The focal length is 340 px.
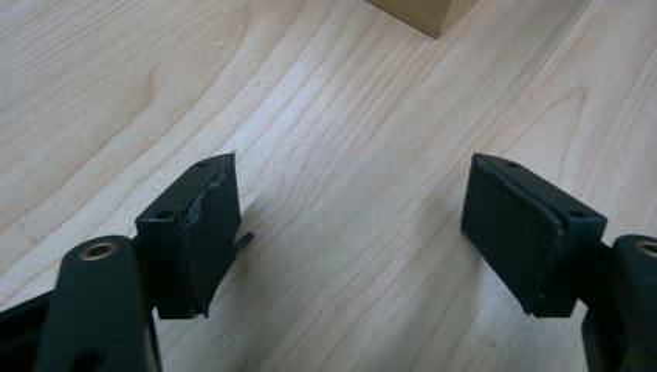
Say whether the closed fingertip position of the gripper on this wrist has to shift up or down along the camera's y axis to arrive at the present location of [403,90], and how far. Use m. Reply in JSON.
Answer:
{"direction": "up", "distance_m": 0.038}

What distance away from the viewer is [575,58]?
134 millimetres

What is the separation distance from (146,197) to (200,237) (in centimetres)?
4.9

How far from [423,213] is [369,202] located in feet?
0.06

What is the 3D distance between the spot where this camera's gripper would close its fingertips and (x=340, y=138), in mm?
20

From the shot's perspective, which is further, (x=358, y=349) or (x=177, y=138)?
(x=177, y=138)

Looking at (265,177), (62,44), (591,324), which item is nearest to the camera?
(591,324)

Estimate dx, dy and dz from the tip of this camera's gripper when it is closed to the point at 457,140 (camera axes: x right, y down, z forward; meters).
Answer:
(0.035, -0.018, 0.006)

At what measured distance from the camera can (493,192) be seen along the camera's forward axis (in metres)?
0.07

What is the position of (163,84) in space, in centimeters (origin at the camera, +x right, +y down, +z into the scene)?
(-6.3, -3.9, 12.7)

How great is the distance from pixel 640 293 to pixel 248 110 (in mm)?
113

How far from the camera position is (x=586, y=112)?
12.3 centimetres

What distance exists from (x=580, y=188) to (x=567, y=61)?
58 mm

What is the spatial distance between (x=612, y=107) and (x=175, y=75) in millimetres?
165

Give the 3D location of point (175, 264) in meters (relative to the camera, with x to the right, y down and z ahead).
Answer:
(-0.029, 0.015, 0.064)

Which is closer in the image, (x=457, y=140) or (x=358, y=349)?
(x=358, y=349)

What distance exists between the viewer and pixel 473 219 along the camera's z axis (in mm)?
92

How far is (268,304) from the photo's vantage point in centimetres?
9.4

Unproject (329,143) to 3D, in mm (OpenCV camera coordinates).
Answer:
(0, -15, 116)

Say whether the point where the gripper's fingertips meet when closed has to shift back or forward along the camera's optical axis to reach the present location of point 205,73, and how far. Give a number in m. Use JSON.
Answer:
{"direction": "forward", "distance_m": 0.018}

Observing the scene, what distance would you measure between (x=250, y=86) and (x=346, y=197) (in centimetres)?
5.8

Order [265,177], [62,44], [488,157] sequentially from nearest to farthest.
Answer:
[488,157]
[265,177]
[62,44]

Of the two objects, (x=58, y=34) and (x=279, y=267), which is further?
(x=58, y=34)

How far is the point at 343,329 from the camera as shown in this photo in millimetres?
91

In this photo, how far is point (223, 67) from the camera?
0.13 metres

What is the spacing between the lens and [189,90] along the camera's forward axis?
126 millimetres

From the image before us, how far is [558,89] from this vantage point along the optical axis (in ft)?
0.42
